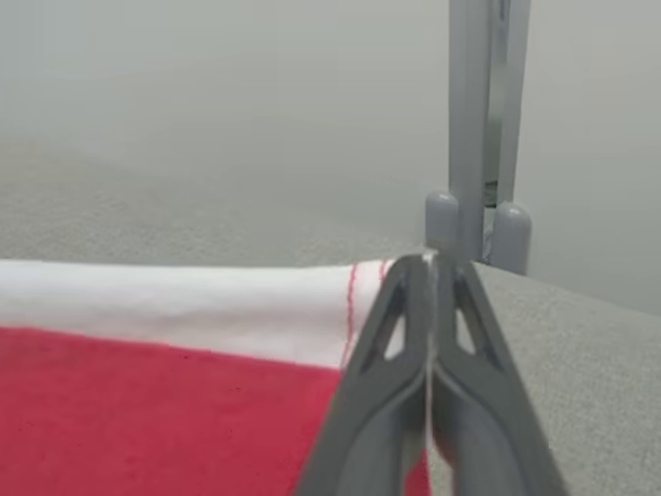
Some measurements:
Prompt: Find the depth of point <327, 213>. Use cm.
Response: about 79.8 cm

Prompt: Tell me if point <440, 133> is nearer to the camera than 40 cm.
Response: no

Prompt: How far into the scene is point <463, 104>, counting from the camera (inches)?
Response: about 24.2 in

